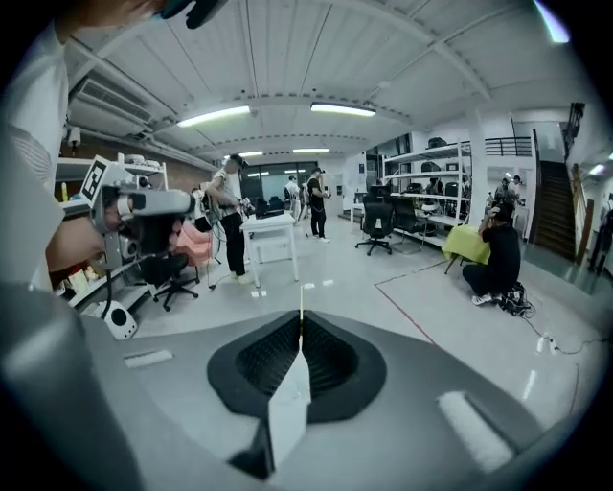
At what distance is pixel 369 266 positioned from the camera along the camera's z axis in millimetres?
1928

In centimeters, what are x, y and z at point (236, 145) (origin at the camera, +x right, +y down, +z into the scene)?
(-218.4, -302.7, 386.7)

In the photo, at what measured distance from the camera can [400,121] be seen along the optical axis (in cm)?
239.0

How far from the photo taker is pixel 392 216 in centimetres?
215.4

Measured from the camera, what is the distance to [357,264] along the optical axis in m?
2.016

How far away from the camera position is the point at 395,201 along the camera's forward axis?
2107mm

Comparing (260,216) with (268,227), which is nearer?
(268,227)

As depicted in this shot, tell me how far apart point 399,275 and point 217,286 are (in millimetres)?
2327

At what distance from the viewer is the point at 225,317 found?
118.0 centimetres

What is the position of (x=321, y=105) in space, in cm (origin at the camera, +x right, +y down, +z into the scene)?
(27.0, -221.8, 187.2)

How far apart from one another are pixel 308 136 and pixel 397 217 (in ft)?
11.635

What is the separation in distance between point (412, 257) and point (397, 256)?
237 millimetres

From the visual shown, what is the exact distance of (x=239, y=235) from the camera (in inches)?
65.30

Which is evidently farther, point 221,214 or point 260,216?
point 260,216

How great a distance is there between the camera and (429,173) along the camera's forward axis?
203.1 cm

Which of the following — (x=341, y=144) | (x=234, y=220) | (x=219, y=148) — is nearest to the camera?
(x=234, y=220)

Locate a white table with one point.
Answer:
[268, 230]

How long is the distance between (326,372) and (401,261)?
2374 millimetres
